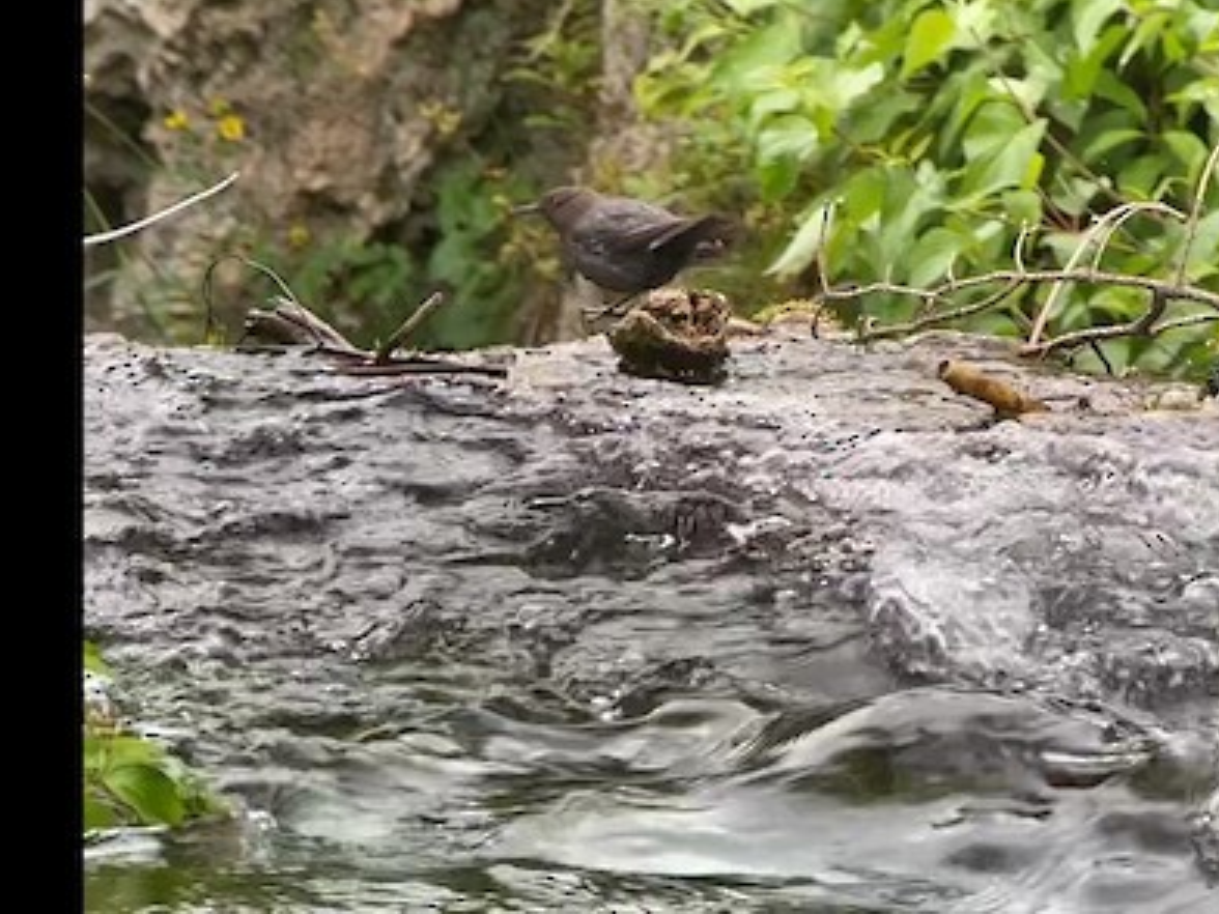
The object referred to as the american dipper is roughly 0.18 m long.
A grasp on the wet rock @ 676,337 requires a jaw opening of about 0.08 m.
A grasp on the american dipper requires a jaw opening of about 0.08 m.
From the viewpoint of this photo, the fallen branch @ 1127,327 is 2.89 m away.
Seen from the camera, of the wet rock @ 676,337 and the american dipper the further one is the american dipper.
